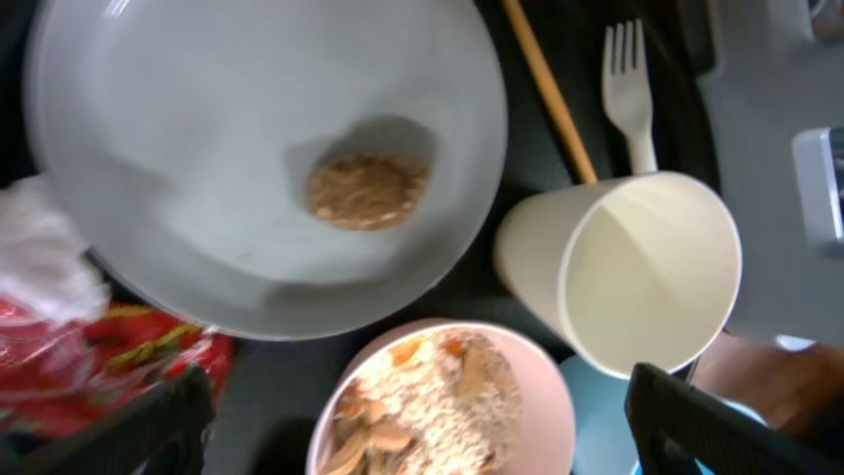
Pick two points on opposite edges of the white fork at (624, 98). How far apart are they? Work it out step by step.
Physical size ≈ 2.6 cm
Edges: (603, 101), (651, 95)
Size in pixels = √((651 − 603)² + (101 − 95)²) = 48 px
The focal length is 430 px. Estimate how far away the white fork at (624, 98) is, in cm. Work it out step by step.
Distance = focal length × physical size ÷ size in pixels = 430 × 2.6 ÷ 48 = 23.3 cm
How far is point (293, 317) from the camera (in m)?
0.19
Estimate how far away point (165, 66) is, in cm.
17.9
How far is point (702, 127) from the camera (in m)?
0.23
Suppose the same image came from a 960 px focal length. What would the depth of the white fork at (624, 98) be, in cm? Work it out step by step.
Distance = focal length × physical size ÷ size in pixels = 960 × 2.6 ÷ 48 = 52.0 cm
